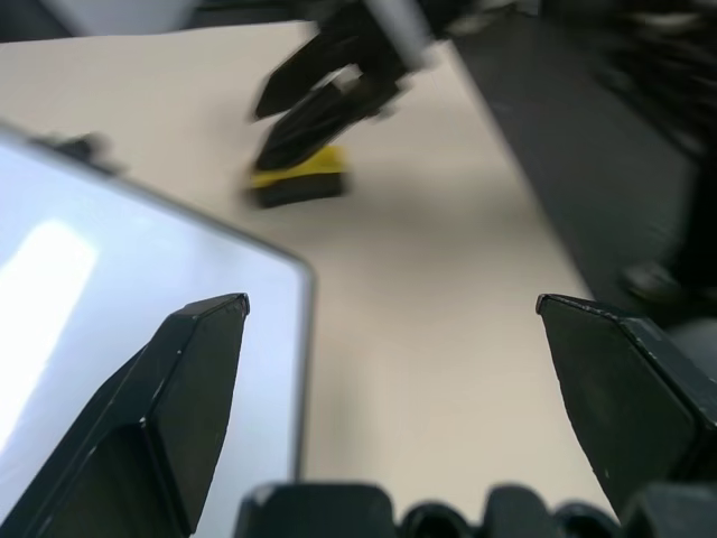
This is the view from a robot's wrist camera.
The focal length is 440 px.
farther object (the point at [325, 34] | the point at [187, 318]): The point at [325, 34]
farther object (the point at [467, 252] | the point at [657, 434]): The point at [467, 252]
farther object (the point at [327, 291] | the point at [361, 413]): The point at [327, 291]
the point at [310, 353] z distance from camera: 20.6 cm
